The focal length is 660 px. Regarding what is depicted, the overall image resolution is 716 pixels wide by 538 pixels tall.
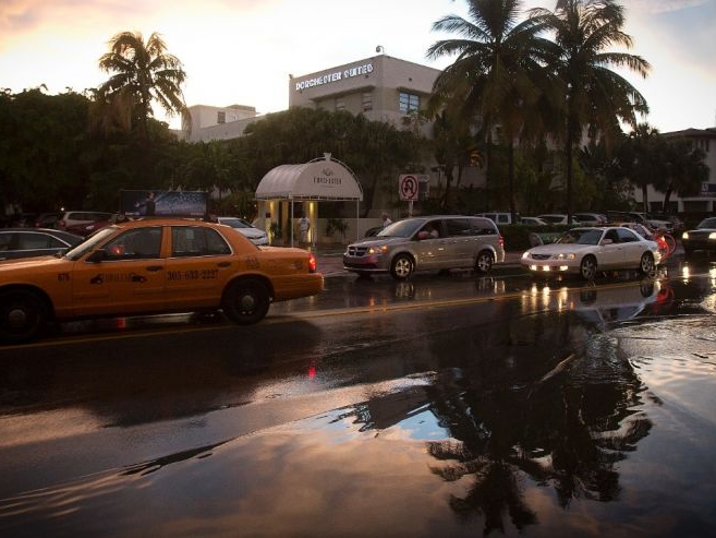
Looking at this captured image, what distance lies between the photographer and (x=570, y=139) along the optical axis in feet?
103

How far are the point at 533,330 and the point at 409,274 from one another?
778cm

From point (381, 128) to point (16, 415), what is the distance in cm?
3268

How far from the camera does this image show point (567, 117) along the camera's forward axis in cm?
3037

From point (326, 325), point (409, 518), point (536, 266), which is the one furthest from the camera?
point (536, 266)

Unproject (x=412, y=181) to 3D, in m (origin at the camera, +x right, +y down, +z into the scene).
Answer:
(1.74, -2.82, 21.49)

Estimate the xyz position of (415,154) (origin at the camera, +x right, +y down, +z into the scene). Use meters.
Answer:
(3.23, -6.46, 37.57)

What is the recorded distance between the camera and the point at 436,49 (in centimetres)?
2891

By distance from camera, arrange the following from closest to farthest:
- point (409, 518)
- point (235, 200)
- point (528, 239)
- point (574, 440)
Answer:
point (409, 518)
point (574, 440)
point (528, 239)
point (235, 200)

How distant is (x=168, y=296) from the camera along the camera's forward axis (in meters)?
9.21

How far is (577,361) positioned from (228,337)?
450cm

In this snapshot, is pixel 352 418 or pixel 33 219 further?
pixel 33 219

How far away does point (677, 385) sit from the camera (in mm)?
6926

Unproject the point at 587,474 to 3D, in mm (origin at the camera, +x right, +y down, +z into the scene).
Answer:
(1551, 1388, 4581)

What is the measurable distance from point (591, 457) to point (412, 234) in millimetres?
13334

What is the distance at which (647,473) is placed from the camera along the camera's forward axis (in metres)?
4.61

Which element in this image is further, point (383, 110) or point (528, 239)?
point (383, 110)

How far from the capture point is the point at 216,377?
22.8 ft

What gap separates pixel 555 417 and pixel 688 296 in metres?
10.2

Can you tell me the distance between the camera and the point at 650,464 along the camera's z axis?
15.7 feet

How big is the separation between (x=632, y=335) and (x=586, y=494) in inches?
239

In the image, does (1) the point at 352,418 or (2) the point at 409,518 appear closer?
(2) the point at 409,518

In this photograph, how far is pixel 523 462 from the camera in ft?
15.6
